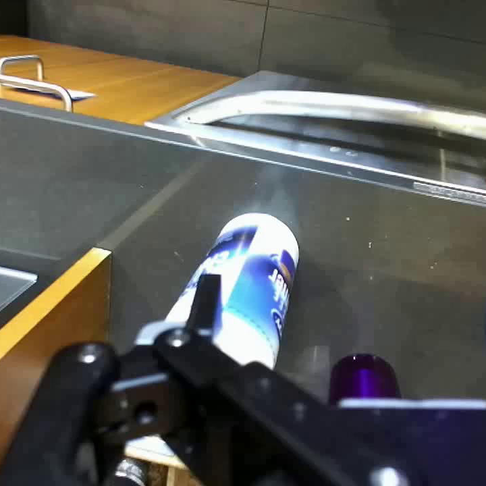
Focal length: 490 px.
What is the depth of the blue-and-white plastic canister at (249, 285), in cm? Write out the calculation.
Real span ≈ 7.3 cm
Endpoints: (204, 259), (287, 308)
Span in pixels = √((287 - 204)² + (308 - 259)²) = 96 px
Distance from the camera = focal length · real span / span in pixels = 490 · 7.3 / 96 = 37.3 cm
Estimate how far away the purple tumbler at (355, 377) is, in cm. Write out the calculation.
Real span ≈ 6.3 cm
Endpoints: (330, 380), (395, 374)
Span in pixels = √((395 - 330)² + (380 - 374)²) = 65 px
Distance from the camera = focal length · real span / span in pixels = 490 · 6.3 / 65 = 47.5 cm
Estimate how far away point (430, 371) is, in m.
0.484
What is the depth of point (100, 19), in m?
1.293
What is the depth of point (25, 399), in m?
0.378
